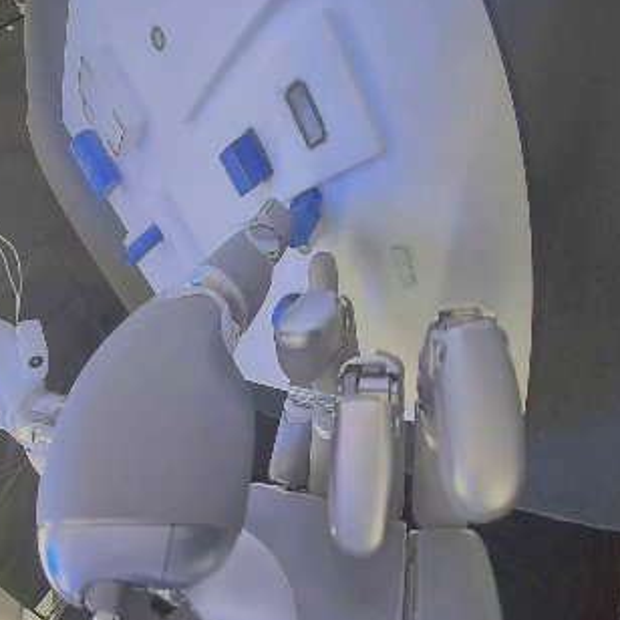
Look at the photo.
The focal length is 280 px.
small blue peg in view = true
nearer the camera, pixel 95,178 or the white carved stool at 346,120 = not in view
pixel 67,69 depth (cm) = 17.6
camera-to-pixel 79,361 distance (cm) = 81.3
